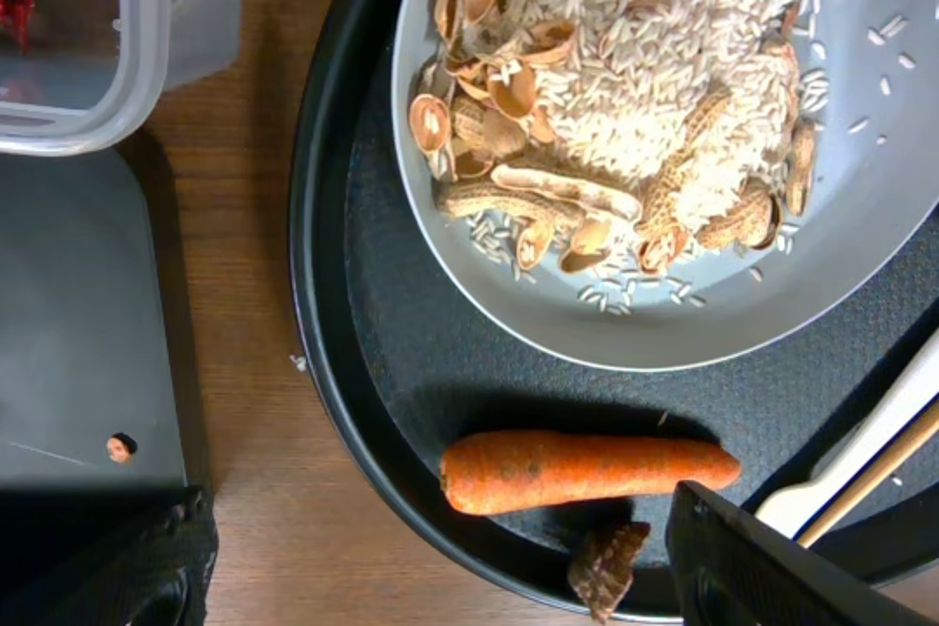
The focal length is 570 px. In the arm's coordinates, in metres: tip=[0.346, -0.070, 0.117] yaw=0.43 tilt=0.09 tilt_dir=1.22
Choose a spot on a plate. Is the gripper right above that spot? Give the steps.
Plate: at (884, 181)
Spot straight below the gripper: (424, 278)
Error right in the image ≈ 0.161 m
Error up in the image ≈ 0.037 m
Image right, in the arm's axes = (cos(yaw), sin(yaw)) = (cos(0.43), sin(0.43)) = (0.909, 0.417)
Image up, in the arm's axes = (-sin(yaw), cos(yaw)) = (-0.417, 0.909)
Move = error right × image right + error up × image up = 0.161 × (0.909, 0.417) + 0.037 × (-0.417, 0.909) = (0.131, 0.101) m
Goal = tip + move = (0.346, -0.070) + (0.131, 0.101) = (0.477, 0.031) m
Length of the move = √(0.131² + 0.101²) = 0.165 m
Lined up (within 0.02 m)? 0.165 ≥ 0.02, so no
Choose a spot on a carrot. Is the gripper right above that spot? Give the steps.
Carrot: at (512, 470)
Spot straight below the gripper: (424, 278)
Error right in the image ≈ 0.033 m
Error up in the image ≈ -0.070 m
Image right, in the arm's axes = (cos(yaw), sin(yaw)) = (cos(0.43), sin(0.43)) = (0.909, 0.417)
Image up, in the arm's axes = (-sin(yaw), cos(yaw)) = (-0.417, 0.909)
Move = error right × image right + error up × image up = 0.033 × (0.909, 0.417) + (-0.070) × (-0.417, 0.909) = (0.059, -0.050) m
Goal = tip + move = (0.346, -0.070) + (0.059, -0.050) = (0.405, -0.120) m
Length of the move = √(0.059² + (-0.050)²) = 0.077 m
Lined up (within 0.02 m)? 0.077 ≥ 0.02, so no
